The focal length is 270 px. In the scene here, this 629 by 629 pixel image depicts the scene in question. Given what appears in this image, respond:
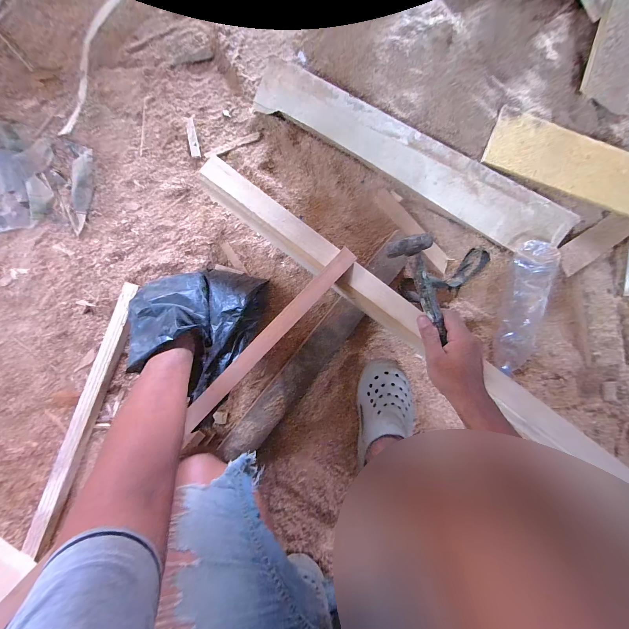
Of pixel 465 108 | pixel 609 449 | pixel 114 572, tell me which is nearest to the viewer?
pixel 114 572

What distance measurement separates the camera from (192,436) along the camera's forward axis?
584mm

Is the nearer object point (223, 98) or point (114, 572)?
point (114, 572)

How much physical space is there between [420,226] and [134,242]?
0.66m

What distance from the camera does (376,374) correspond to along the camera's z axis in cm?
59.7

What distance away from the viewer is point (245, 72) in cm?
63.6

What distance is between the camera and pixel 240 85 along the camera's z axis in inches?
25.11

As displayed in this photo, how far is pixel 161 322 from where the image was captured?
44.2 centimetres

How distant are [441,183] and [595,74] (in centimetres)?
41.9

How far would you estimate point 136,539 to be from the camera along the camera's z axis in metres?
0.24

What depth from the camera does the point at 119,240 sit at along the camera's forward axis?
2.011ft

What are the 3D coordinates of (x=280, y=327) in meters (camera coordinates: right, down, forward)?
(-0.059, 0.022, 0.471)

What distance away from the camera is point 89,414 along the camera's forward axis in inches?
22.92

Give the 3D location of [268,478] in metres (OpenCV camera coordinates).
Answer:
(-0.104, 0.375, 0.627)

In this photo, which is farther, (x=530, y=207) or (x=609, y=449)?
(x=609, y=449)

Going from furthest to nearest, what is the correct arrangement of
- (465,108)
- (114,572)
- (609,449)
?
(609,449) → (465,108) → (114,572)

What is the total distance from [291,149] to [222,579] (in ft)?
2.62

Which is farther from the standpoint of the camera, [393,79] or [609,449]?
[609,449]

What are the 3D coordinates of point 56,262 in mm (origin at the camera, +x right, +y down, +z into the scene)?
(-552, -112, 587)

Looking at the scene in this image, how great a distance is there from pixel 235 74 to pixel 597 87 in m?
0.83

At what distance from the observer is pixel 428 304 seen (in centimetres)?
41.0

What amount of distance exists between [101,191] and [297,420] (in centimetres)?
68.3

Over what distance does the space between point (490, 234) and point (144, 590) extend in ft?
2.64
